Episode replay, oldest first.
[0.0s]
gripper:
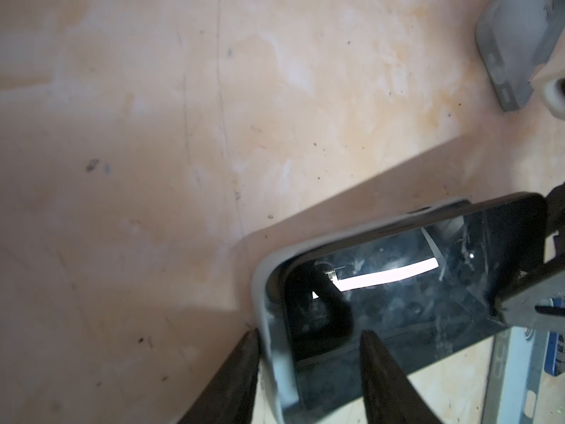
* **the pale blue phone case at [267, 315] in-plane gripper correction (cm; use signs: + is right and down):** [-1.5, -1.6]
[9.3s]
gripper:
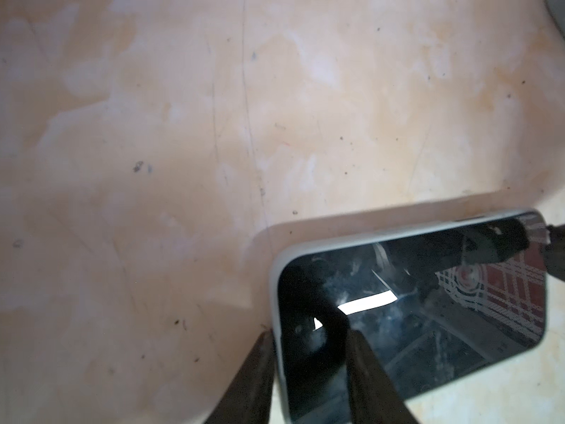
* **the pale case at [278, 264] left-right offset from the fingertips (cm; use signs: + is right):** -1.1
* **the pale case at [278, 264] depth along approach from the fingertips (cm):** 1.0
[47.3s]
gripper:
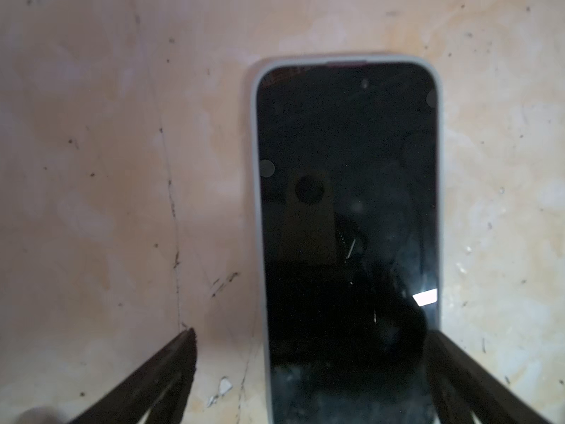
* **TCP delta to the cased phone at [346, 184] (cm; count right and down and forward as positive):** [1.7, -5.1, 3.5]
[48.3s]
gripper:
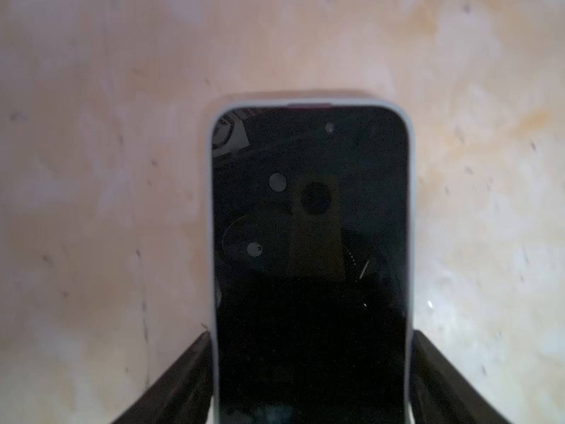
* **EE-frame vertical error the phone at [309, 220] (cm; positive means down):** -4.5
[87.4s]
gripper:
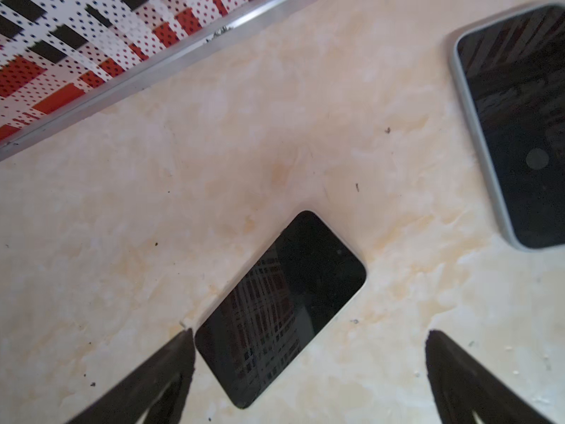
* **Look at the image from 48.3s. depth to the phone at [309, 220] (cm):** 8.8
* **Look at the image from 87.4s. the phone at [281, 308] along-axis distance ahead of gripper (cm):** 7.2
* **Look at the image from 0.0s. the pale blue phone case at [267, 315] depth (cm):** 8.8
